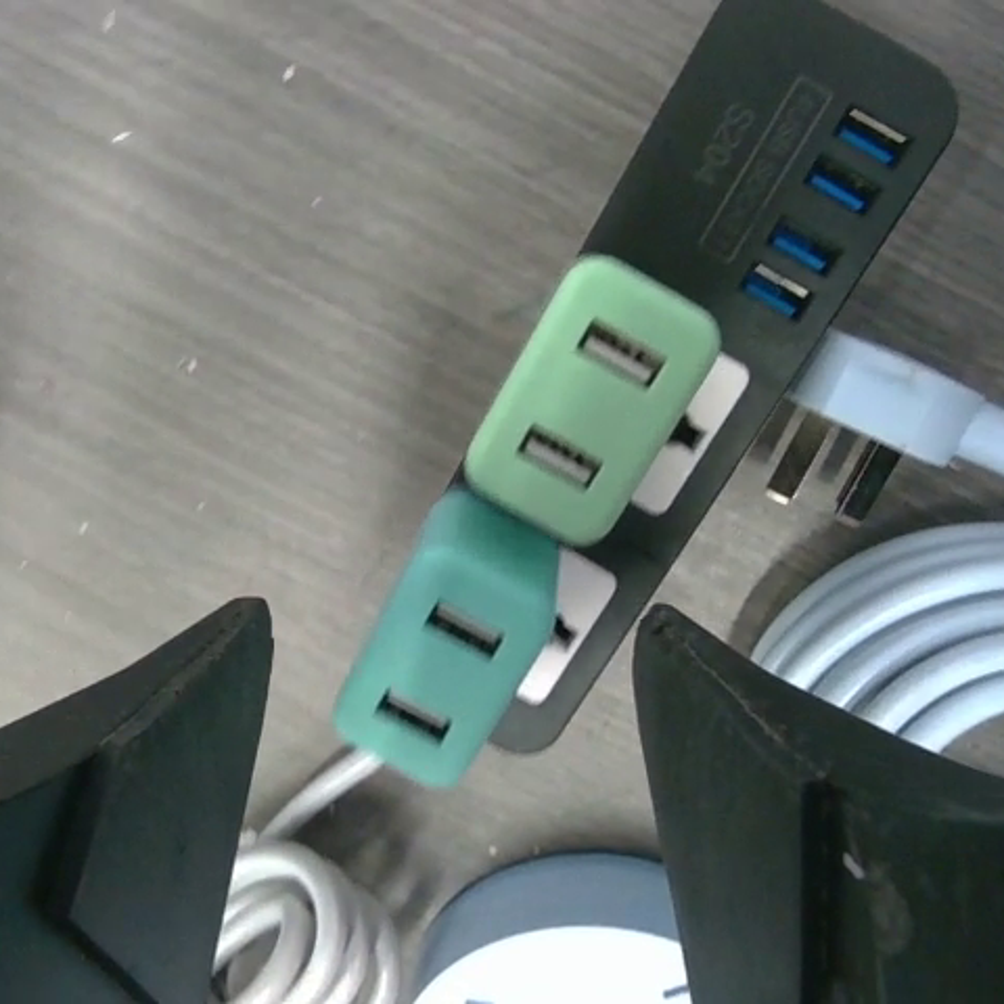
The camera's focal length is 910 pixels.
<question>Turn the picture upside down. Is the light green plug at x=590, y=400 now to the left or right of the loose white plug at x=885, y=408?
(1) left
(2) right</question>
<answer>(2) right</answer>
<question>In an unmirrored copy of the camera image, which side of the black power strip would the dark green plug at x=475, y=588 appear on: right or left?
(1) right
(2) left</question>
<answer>(2) left</answer>
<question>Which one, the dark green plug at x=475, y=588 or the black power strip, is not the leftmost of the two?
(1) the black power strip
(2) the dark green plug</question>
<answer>(1) the black power strip</answer>
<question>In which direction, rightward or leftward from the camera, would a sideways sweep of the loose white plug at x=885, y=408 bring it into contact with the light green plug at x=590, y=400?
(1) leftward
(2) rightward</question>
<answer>(1) leftward</answer>
